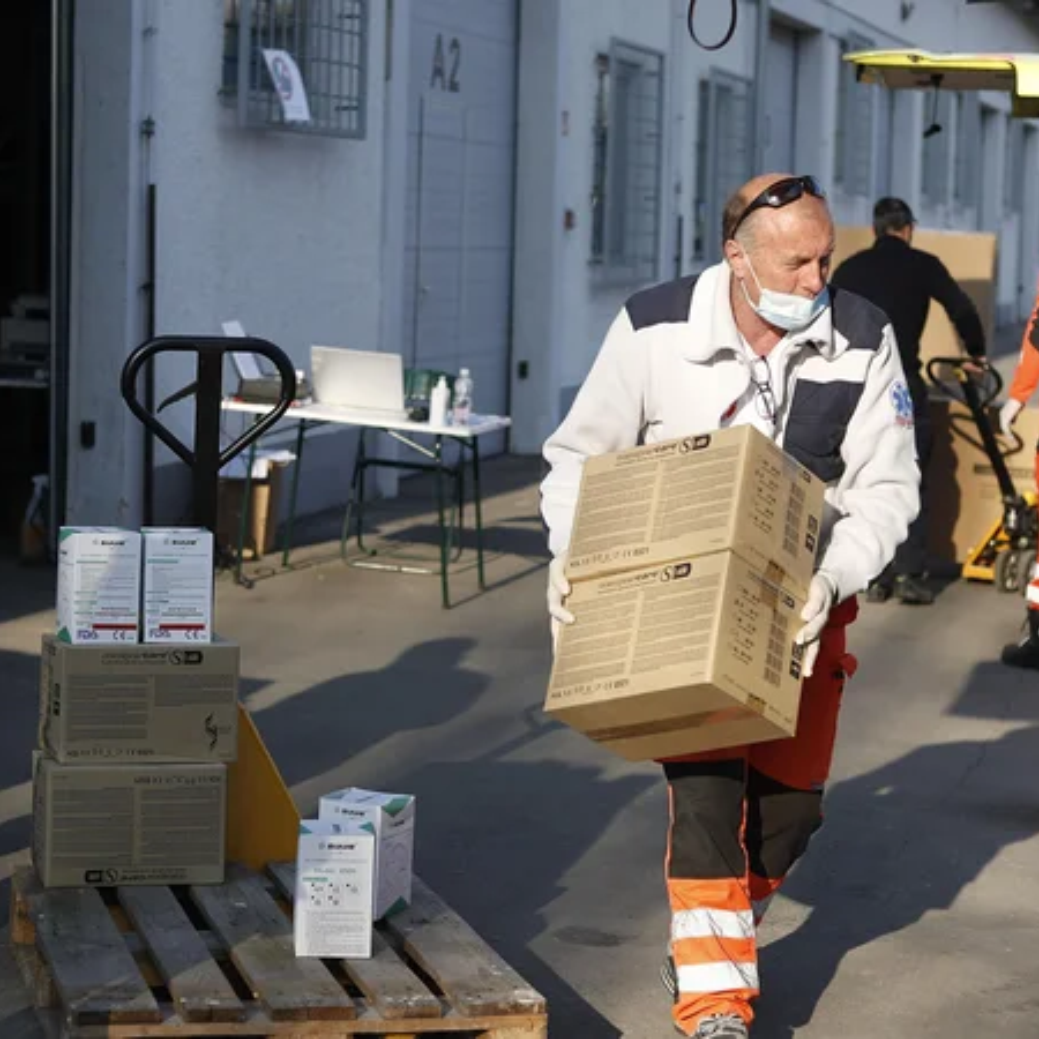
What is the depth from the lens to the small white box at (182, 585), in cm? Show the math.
Edges: (178, 527), (177, 643)
Actual size across the view ≈ 26.6 cm
Size in the image = √((178 - 177)² + (643 - 527)²) = 116 px
Focal length ≈ 2550 px
Distance from the camera = focal length · actual size / size in the image = 2550 · 26.6 / 116 = 584.7 cm
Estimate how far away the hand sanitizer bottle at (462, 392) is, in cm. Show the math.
Edges: (464, 366), (461, 424)
Actual size across the view ≈ 26.4 cm
Size in the image = √((464 - 461)² + (424 - 366)²) = 58 px
Distance from the camera = focal length · actual size / size in the image = 2550 · 26.4 / 58 = 1160.7 cm
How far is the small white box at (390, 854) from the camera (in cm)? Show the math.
Edges: (376, 790), (376, 921)
Actual size across the view ≈ 28.4 cm
Size in the image = 921 - 790 = 131 px
Distance from the camera = focal length · actual size / size in the image = 2550 · 28.4 / 131 = 552.8 cm
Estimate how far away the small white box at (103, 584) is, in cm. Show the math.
Edges: (98, 527), (98, 643)
Actual size across the view ≈ 26.4 cm
Size in the image = 643 - 527 = 116 px
Distance from the camera = focal length · actual size / size in the image = 2550 · 26.4 / 116 = 580.3 cm
